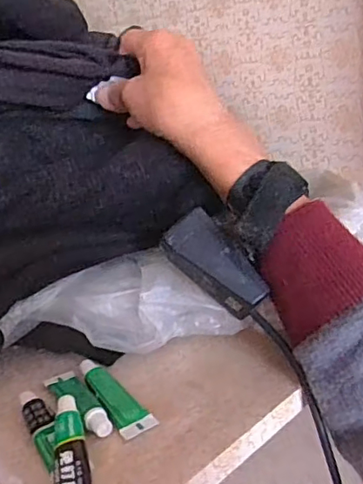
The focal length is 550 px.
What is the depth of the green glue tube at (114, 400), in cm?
31.5
